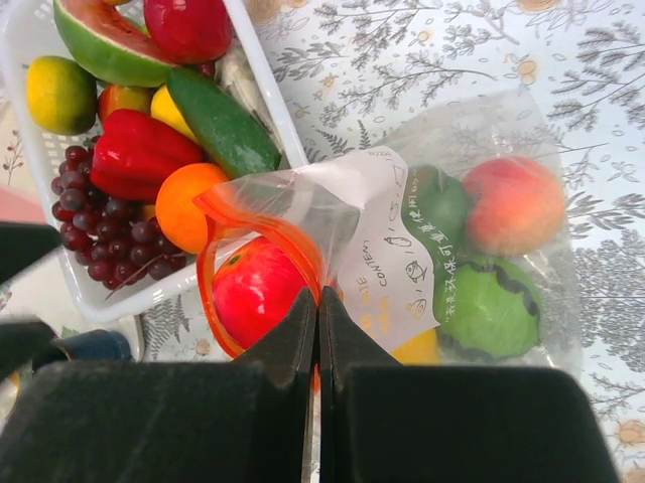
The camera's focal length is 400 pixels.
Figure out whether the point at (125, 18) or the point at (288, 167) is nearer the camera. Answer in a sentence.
Looking at the point at (288, 167) and the point at (125, 18), what sits nearer the lens is the point at (288, 167).

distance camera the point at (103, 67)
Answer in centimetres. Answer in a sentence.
From where the picture was taken, the point at (103, 67) is about 34.2 centimeters away.

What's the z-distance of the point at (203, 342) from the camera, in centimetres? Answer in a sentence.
The image puts the point at (203, 342) at a depth of 44.4 centimeters.

